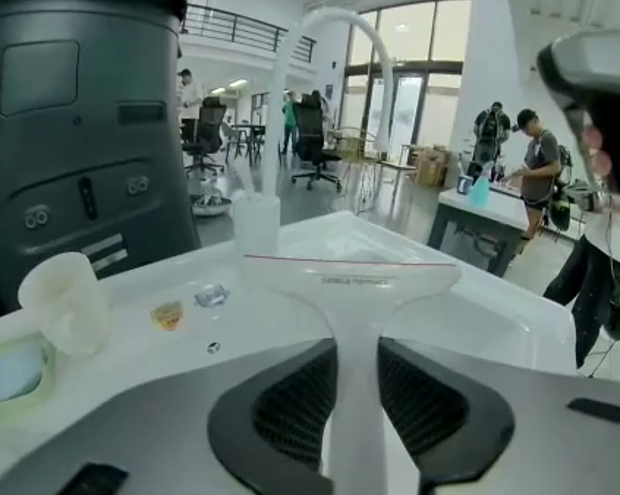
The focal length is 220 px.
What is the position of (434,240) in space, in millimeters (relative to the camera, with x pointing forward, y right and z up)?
(966, 604, 28)

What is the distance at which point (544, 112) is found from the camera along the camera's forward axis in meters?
2.105

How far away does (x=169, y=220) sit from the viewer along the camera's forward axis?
1.808 ft

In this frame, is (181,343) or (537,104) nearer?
(181,343)

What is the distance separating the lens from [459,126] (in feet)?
10.785

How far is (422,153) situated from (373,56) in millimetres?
3030

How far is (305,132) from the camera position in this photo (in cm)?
247.1

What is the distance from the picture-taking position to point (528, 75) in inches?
79.77

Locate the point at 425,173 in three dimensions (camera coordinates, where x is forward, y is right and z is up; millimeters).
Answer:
(3718, 2192, 1434)

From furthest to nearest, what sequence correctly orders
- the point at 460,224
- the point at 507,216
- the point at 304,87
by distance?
the point at 304,87, the point at 460,224, the point at 507,216

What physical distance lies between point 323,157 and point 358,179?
684 mm

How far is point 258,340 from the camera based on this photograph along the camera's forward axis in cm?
23.2

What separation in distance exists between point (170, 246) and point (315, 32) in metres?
7.048

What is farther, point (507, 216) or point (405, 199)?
point (405, 199)

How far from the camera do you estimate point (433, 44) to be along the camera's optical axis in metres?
3.185

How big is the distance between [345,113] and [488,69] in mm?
3660

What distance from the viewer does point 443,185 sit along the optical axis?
3772 mm
